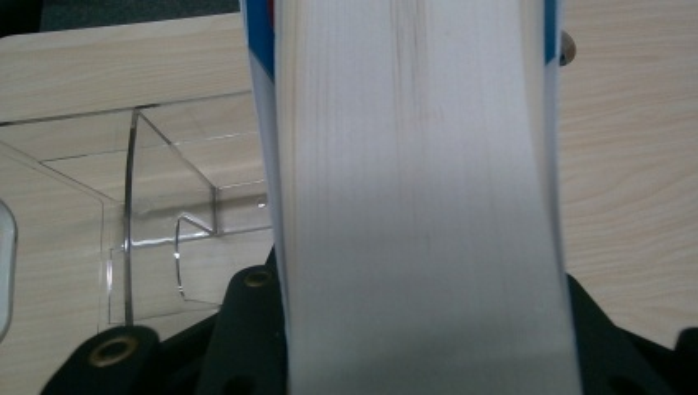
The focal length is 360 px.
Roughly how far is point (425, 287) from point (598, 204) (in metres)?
0.322

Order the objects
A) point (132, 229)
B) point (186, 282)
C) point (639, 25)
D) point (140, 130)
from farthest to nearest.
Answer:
point (639, 25)
point (186, 282)
point (140, 130)
point (132, 229)

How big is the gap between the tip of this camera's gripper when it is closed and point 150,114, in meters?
0.148

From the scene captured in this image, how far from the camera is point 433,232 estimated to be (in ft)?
0.210

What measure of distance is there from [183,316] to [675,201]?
40.7cm

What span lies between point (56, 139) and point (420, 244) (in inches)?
8.82

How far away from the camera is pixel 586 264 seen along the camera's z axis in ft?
0.967

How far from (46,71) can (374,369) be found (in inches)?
17.14

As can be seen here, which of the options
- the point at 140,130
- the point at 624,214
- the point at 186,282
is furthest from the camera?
the point at 624,214

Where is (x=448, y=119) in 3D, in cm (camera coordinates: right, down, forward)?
(1.8, -1.5, 6.6)

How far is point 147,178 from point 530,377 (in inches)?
7.51

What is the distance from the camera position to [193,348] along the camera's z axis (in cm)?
7.2

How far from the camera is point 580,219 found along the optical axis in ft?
1.006

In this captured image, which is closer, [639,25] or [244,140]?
[244,140]

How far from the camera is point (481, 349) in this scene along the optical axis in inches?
2.42

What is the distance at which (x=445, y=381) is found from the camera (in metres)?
0.061

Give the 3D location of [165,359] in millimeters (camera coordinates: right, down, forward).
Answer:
(-35, 31, 67)

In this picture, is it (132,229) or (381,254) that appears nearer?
(381,254)

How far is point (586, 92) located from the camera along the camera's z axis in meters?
0.346

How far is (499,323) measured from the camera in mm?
62

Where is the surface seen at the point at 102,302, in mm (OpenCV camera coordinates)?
(-192, 81, 276)

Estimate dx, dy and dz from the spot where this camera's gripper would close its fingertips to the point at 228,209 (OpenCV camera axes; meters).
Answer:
(-0.112, 0.002, 0.188)

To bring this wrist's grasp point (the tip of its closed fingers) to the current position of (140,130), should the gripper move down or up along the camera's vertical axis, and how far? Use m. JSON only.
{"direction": "up", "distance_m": 0.043}

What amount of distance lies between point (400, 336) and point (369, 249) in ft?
0.052

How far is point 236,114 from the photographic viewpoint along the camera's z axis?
0.203m

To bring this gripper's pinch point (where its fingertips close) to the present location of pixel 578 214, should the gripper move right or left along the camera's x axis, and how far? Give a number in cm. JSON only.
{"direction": "right", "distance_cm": 18.9}

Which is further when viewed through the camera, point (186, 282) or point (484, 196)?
point (186, 282)
